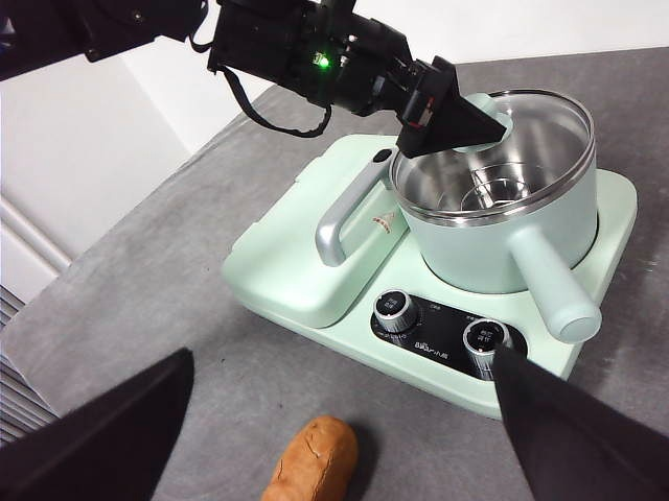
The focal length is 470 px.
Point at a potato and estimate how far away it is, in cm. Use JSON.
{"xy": [315, 459], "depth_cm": 35.8}
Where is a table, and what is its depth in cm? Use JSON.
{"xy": [189, 314], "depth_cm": 61.8}
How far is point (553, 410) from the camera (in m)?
0.092
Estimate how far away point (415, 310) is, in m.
0.396
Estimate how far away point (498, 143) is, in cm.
36.2
